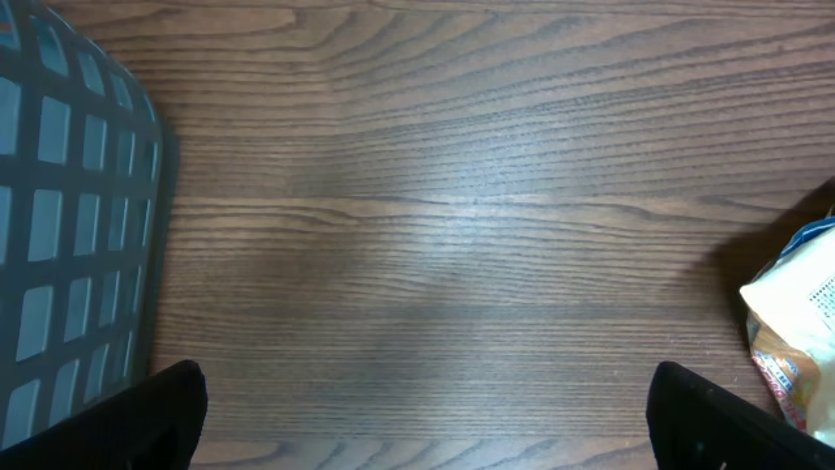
If we only count the gripper's forward direction, how far is the packet from the fingertips (m)? Return JSON. -> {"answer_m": 0.14}
Exercise: find the lateral displacement from the fingertips to the packet. [m] Return JSON. Use signs: + is right. -> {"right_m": 0.22}
